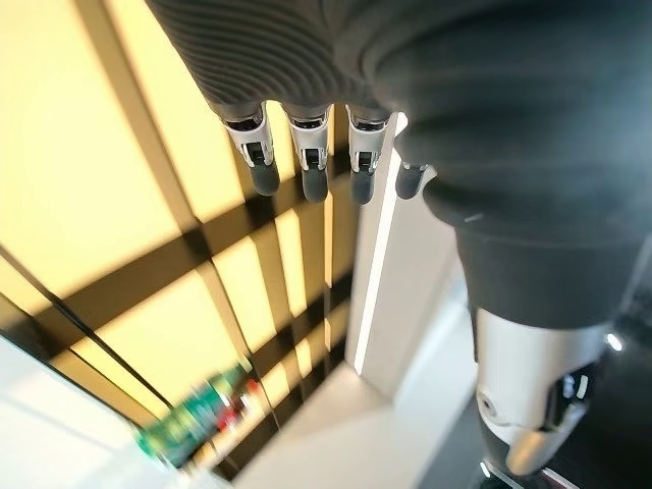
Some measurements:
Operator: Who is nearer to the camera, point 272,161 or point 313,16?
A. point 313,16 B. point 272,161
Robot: A.
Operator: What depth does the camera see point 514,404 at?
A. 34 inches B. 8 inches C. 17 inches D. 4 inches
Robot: D.
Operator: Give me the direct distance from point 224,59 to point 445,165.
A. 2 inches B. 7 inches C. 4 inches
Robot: A.
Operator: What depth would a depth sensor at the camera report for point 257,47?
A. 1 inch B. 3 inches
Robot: B.
